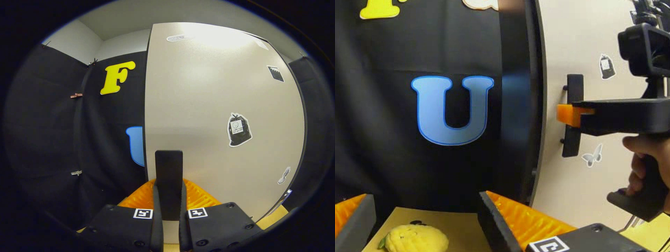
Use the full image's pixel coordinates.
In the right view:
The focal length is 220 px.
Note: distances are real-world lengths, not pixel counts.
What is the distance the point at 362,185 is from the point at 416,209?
10.54 inches

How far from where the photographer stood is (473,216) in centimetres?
86.2

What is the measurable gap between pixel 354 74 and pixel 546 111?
0.75 m

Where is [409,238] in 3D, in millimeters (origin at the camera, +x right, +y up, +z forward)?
(-222, -378, 515)

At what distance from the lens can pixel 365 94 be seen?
28.48 inches

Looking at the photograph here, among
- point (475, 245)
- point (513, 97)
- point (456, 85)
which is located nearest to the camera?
point (513, 97)

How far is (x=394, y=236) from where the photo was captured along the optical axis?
523 millimetres

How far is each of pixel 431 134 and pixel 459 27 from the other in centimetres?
50.8

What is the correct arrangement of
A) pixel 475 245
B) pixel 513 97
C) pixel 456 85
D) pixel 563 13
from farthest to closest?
1. pixel 456 85
2. pixel 475 245
3. pixel 513 97
4. pixel 563 13

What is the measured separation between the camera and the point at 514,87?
51.5 centimetres

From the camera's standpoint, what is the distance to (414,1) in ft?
2.37

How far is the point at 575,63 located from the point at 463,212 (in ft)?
2.72

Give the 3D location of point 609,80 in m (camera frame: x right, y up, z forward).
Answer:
(0.225, 0.089, 0.399)

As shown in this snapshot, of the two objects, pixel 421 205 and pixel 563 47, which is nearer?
pixel 563 47

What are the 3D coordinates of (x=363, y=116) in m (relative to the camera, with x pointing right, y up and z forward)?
(-0.539, 0.029, 0.733)

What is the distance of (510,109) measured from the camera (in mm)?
568

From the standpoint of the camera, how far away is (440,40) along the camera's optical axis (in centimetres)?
78.2

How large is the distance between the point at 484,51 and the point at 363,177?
31.18 inches

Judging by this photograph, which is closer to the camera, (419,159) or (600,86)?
(600,86)

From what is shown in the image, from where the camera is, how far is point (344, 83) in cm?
68.6

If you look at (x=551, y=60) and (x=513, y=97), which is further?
(x=513, y=97)

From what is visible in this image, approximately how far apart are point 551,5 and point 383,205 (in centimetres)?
101.9

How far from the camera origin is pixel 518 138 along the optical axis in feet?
1.57
